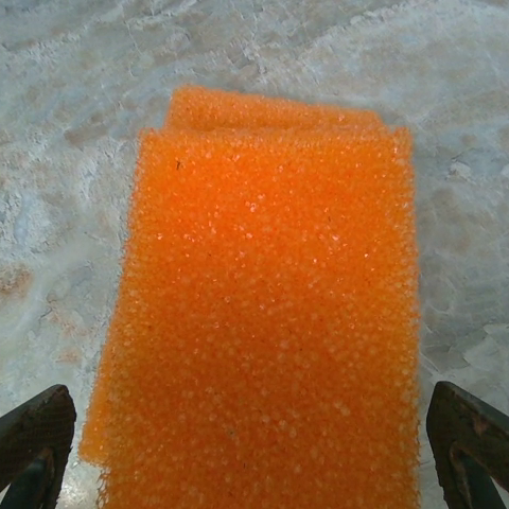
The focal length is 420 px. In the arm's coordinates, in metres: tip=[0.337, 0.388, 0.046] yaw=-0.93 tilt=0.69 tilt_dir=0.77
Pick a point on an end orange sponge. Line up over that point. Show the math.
End orange sponge: pixel (256, 386)
Spot straight below the gripper: (251, 406)
Offset right in the picture ≈ 0.001 m
Offset up in the picture ≈ 0.005 m
Picture right, in the arm's axes = (cos(yaw), sin(yaw)) = (cos(-0.93), sin(-0.93)) = (0.598, -0.802)
Picture up, in the arm's axes = (-sin(yaw), cos(yaw)) = (0.802, 0.598)
Move = offset right · picture right + offset up · picture up = 0.001 · (0.598, -0.802) + 0.005 · (0.802, 0.598) = (0.005, 0.002) m
Target = tip + move = (0.337, 0.388) + (0.005, 0.002) = (0.342, 0.390) m
Length of the move = √(0.005² + 0.002²) = 0.005 m
Already lined up (within 0.02 m)? 0.005 < 0.02, so yes
